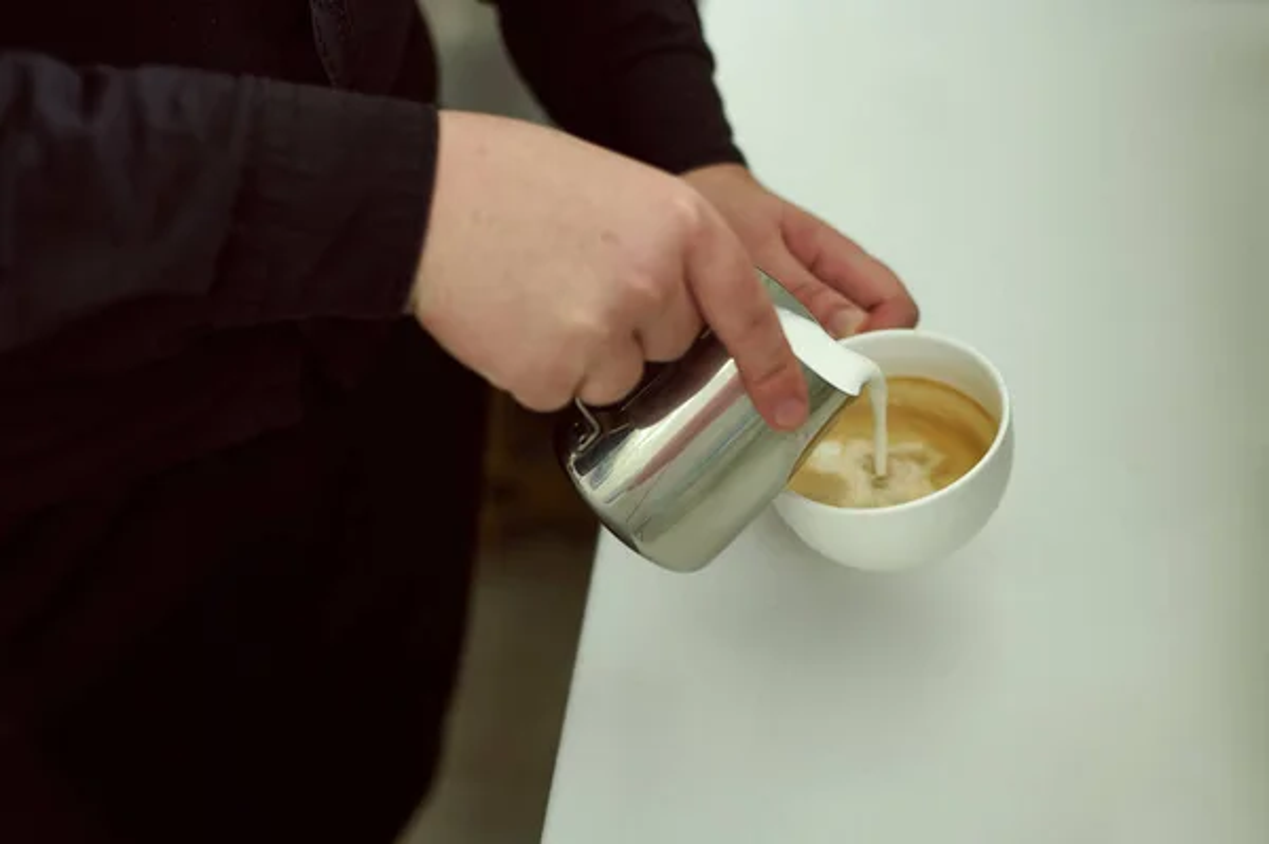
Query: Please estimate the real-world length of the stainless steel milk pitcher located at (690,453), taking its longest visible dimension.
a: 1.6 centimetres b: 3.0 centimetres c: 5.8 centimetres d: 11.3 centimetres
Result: d
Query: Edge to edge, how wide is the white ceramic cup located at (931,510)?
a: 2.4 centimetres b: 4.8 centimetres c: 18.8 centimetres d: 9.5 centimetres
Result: d
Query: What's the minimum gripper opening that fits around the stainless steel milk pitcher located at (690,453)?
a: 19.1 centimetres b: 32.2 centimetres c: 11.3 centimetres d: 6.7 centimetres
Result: d
